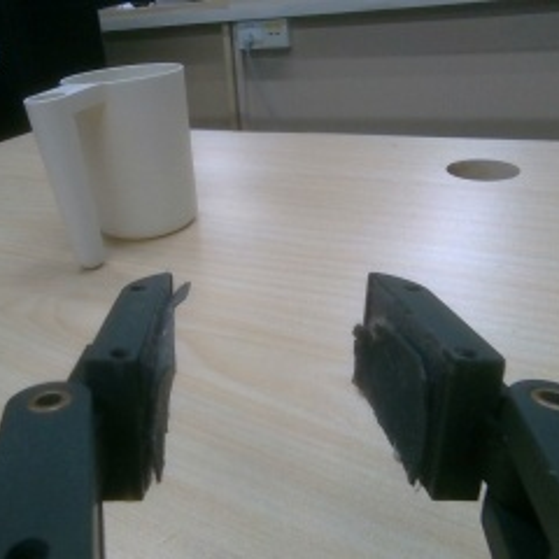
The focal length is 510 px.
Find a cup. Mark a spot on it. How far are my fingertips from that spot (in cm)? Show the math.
Where the fingertips would meet: at (262, 308), depth: about 11.2 cm
Cup: at (112, 119), depth: about 27.8 cm
Ahead = object depth - fingertip depth = 27.8 - 11.2 = 16.6 cm
Right of the fingertips: about -6.9 cm
Down from the fingertips: about -9.4 cm
Distance = sqrt(ahead^2 + right^2 + down^2) = sqrt(16.6^2 + (-6.9)^2 + (-9.4)^2) = 20.3 cm
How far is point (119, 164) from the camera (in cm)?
29.2
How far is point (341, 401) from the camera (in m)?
0.18
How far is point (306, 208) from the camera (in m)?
0.34
